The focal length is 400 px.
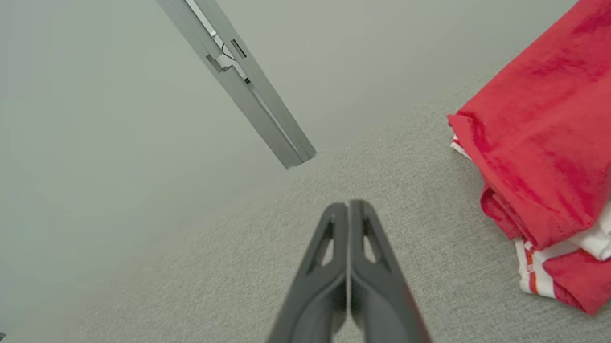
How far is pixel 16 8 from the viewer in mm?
696

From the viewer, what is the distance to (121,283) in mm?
502

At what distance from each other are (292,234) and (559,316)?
225 millimetres

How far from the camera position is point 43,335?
519 mm

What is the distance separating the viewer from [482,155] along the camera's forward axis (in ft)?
0.793

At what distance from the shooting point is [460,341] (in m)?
0.200

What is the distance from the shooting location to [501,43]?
2.248 ft

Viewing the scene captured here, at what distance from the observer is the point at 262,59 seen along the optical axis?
2.377ft

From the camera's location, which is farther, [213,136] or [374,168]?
[213,136]

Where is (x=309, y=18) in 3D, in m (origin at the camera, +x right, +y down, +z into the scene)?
(0.010, -0.260, 0.685)

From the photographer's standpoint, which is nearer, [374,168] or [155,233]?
[374,168]

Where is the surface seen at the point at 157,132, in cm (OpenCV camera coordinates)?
(-28.8, -7.6, 80.3)

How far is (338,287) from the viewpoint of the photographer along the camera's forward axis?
79 mm

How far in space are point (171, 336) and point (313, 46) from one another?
1.741 ft

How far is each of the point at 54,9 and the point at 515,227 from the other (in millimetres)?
784

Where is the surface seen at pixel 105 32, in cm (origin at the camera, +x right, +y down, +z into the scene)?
(-34.3, -24.0, 71.3)

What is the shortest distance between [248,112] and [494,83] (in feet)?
1.861

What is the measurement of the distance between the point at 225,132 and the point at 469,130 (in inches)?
23.86

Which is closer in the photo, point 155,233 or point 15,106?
point 15,106

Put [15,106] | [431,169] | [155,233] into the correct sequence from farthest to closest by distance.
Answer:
[155,233] > [15,106] > [431,169]

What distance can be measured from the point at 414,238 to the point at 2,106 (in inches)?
33.47

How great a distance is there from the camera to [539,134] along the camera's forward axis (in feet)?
0.715

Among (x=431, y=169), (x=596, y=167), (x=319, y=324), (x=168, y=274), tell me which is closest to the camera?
(x=319, y=324)
